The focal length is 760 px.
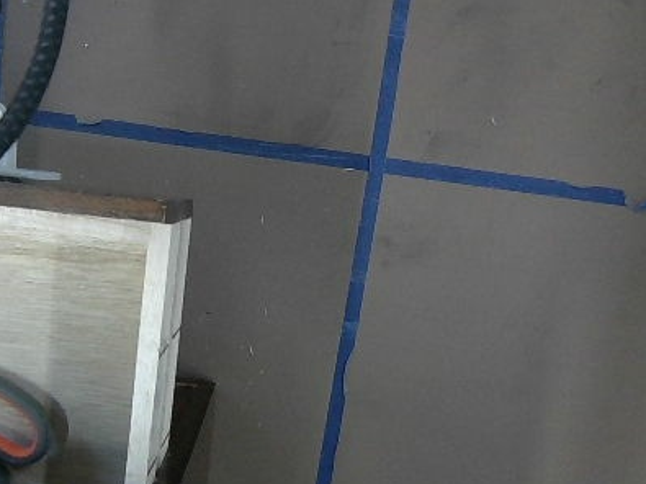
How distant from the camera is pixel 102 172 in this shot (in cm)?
47.3

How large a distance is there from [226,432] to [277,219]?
146mm

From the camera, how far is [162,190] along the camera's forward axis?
476 mm

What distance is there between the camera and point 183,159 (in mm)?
474

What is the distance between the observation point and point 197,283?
0.48 m

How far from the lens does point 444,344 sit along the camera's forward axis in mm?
494

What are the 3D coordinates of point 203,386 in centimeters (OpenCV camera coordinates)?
(-7.7, 9.4, 48.4)

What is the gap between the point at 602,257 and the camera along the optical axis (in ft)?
1.61

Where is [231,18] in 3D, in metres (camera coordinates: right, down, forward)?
(-0.056, -0.135, 0.464)

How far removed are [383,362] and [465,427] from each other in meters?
0.07

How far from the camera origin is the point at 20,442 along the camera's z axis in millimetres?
359

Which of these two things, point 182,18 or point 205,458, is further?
point 205,458

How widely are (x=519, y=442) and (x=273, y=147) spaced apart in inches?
9.80

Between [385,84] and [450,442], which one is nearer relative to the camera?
[385,84]

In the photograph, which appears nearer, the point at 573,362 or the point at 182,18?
the point at 182,18

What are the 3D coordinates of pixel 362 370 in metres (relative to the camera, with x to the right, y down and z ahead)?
(0.025, 0.084, 0.495)

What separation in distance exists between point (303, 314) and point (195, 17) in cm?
19.7

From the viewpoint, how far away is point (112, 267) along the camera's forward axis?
36.0 centimetres

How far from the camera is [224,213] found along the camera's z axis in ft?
1.57

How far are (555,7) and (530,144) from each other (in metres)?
0.08

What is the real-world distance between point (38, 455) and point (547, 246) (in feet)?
1.06
